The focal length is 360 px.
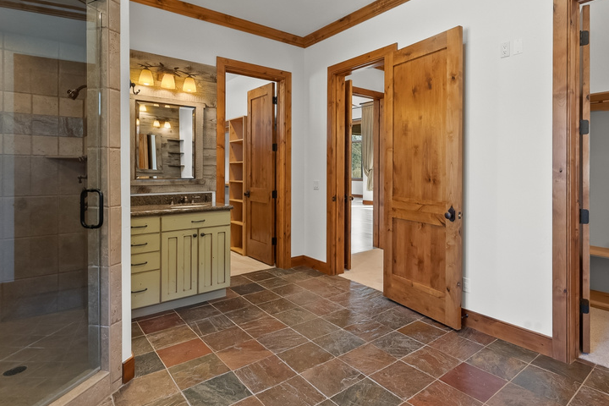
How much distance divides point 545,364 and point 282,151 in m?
3.31

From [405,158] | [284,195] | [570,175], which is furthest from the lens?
[284,195]

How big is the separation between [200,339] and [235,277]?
4.96ft

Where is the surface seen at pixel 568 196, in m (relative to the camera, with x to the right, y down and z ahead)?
(1.67, -0.04, 2.07)

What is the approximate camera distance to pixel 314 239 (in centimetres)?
450

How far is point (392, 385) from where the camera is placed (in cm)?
209

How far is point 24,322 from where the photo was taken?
2.23 meters

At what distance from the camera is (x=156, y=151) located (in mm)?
3736

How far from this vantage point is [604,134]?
2.97 m

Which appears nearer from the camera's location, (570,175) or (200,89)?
(570,175)

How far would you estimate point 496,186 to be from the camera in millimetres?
2490

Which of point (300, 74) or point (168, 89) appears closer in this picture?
point (168, 89)

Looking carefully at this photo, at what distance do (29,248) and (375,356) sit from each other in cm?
219

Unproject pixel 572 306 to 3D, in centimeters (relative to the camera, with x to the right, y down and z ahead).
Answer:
(170, 65, 214)

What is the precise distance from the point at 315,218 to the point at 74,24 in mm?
3009

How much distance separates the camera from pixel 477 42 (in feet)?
8.24

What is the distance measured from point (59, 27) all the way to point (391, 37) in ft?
8.44

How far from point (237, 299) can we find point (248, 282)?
469 millimetres

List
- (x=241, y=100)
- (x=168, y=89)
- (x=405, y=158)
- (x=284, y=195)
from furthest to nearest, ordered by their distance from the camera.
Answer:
(x=241, y=100)
(x=284, y=195)
(x=168, y=89)
(x=405, y=158)

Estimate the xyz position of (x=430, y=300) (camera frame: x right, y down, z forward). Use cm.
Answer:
(104, 79, 291)

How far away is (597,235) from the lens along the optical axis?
10.2 ft

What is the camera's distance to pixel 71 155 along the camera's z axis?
2.22m

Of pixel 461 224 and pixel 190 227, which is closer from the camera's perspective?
pixel 461 224
